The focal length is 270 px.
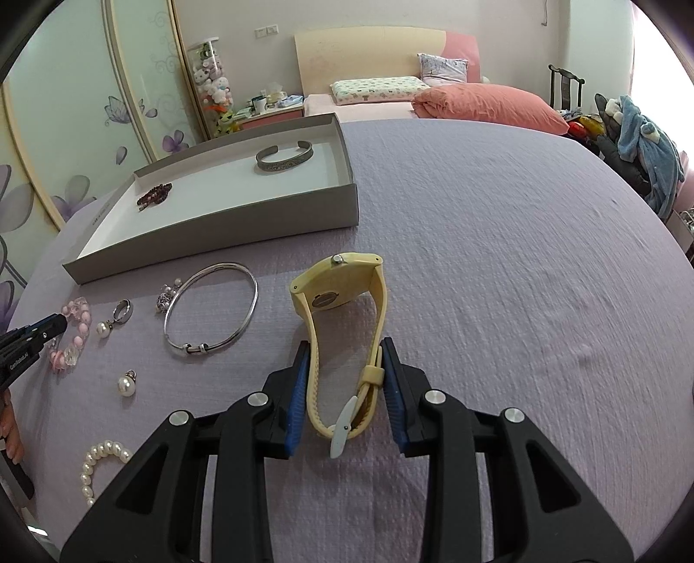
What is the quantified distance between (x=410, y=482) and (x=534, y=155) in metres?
0.397

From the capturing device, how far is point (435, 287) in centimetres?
15.1

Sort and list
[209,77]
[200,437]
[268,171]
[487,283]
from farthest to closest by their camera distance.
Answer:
[209,77], [268,171], [487,283], [200,437]

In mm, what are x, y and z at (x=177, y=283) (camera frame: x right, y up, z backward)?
(-126, -1, -171)

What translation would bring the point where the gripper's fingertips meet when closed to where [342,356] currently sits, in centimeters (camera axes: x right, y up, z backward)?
(-0.3, -0.1, -0.1)

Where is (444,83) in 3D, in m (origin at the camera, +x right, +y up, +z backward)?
(0.728, 1.470, -1.485)

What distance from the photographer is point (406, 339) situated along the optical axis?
133mm

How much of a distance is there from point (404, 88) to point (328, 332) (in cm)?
183.1

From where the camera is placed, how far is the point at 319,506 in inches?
3.30

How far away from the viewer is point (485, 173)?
23.6cm

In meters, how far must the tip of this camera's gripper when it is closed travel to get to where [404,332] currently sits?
0.031

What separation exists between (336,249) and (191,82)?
230.5 cm

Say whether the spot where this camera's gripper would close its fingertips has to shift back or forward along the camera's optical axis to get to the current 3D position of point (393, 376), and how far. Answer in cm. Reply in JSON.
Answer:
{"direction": "back", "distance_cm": 3.7}

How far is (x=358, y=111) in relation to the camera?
1.307 meters

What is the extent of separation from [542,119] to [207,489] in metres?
1.475

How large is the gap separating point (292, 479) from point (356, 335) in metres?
0.079

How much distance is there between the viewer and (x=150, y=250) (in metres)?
0.177

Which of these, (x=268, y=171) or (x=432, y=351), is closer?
(x=432, y=351)

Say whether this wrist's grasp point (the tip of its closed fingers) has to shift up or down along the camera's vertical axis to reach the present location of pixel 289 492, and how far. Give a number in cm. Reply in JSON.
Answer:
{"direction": "down", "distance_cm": 5.6}

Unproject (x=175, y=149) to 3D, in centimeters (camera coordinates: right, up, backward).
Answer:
(-115.9, 89.8, -137.5)

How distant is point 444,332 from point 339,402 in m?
0.064

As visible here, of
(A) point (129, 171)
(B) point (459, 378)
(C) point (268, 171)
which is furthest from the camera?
(A) point (129, 171)

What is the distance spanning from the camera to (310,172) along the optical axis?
0.253 m

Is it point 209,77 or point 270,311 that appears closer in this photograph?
point 270,311

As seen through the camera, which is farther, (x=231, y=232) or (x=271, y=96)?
(x=271, y=96)

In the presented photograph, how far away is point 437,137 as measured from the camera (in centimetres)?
30.2

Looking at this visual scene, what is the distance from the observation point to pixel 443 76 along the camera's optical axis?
4.933 ft
